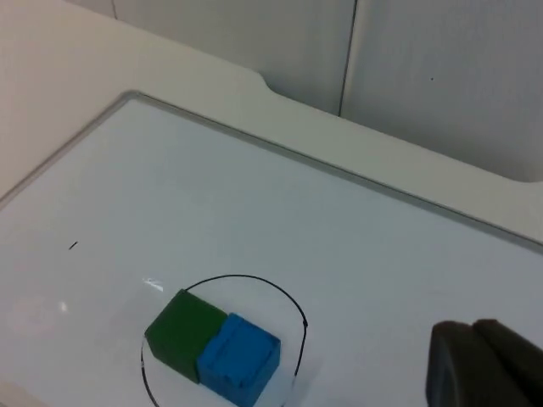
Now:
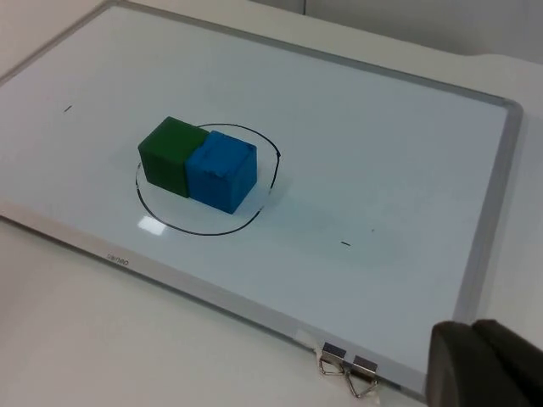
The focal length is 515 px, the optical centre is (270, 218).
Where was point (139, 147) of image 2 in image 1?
[146, 332]
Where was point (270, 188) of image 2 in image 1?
[294, 375]
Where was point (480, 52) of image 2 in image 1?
[537, 177]
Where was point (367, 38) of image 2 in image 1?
[409, 156]
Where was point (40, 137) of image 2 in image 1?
[40, 284]
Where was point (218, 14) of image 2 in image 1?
[246, 117]
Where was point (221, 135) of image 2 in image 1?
[240, 320]
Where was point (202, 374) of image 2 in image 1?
out of view
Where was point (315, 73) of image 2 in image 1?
[349, 205]
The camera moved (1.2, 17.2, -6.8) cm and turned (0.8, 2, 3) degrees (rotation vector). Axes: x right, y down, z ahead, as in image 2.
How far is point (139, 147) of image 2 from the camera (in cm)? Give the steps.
Match in image 1: (146, 332)
Lens distortion: small
Without the rotation = (146, 332) rotated by (-0.8, -2, -3) degrees = (133, 348)
Disparity in y = 348 - 147 = 201 px
Pixels from centre = 348 - 218 = 130 px
Depth = (focal length * move down - pixels from centre * move ahead) / disparity = (515 * 17.2 - 130 * (-6.8)) / 201 = (8858 - (-884)) / 201 = 9742 / 201 = 48.5 cm
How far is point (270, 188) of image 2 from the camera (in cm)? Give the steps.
Match in image 1: (294, 375)
Lens distortion: small
Without the rotation = (294, 375) rotated by (-0.8, -2, -3) degrees = (284, 382)
Disparity in y = 382 - 188 = 194 px
Pixels from centre = 382 - 218 = 164 px
Depth = (focal length * move down - pixels from centre * move ahead) / disparity = (515 * 17.2 - 164 * (-6.8)) / 194 = (8858 - (-1115.2)) / 194 = 9973.2 / 194 = 51.4 cm
